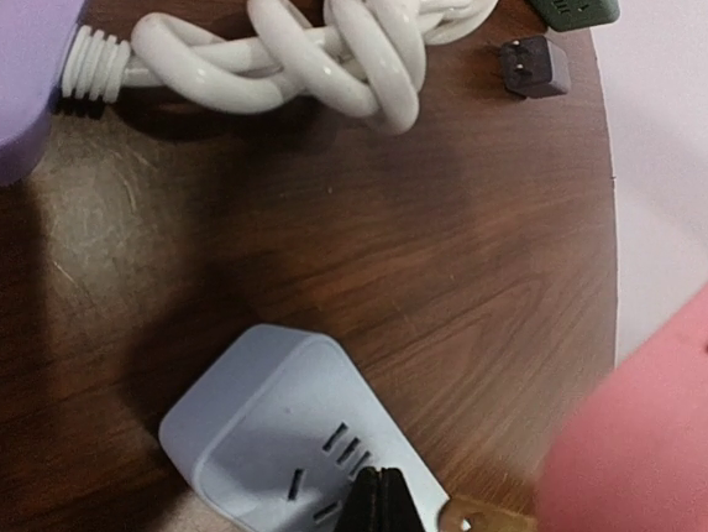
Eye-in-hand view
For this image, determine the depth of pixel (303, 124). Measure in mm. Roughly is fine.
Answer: 112 millimeters.
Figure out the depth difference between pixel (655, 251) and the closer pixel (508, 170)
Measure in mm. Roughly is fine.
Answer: 199 millimeters.
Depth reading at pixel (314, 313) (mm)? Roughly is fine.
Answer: 118 millimeters.
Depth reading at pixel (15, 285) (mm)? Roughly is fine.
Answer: 64 millimeters.
